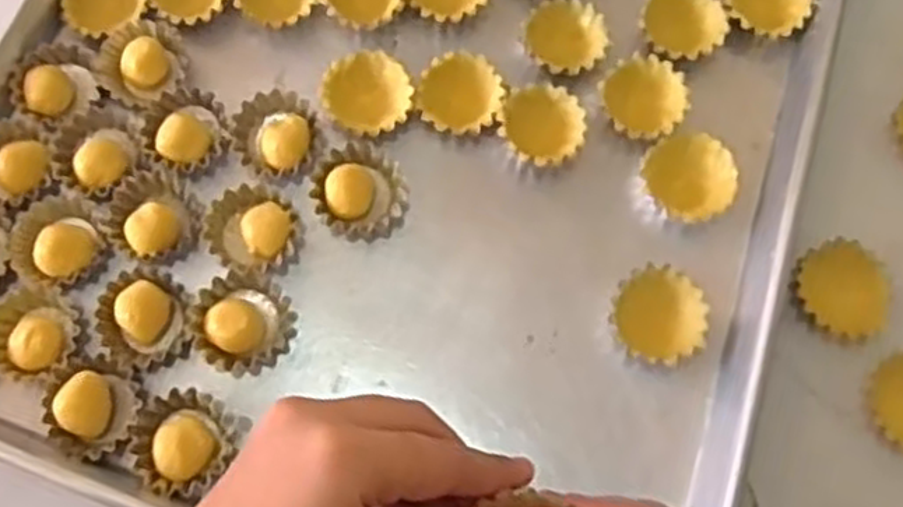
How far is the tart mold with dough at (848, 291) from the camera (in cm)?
44.4
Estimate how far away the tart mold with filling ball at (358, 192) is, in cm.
47.5
